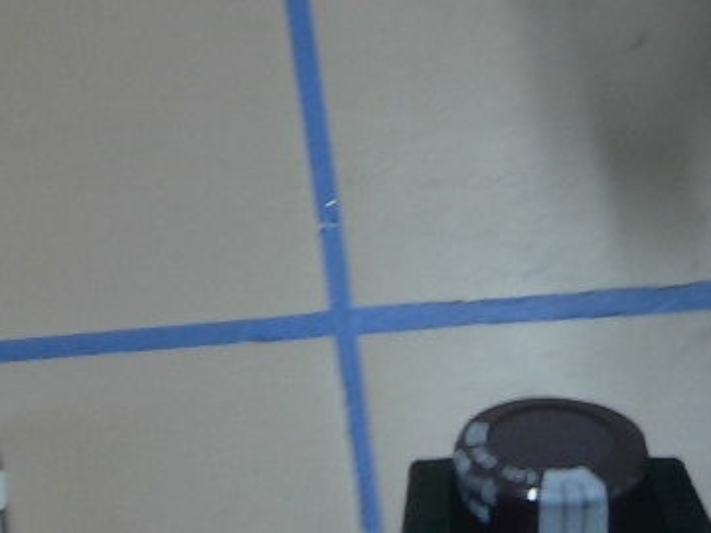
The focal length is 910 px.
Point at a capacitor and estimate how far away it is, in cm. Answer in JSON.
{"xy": [550, 470], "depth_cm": 13.5}
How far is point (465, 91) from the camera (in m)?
0.346
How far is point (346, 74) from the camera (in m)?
0.354
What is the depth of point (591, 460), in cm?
13.8
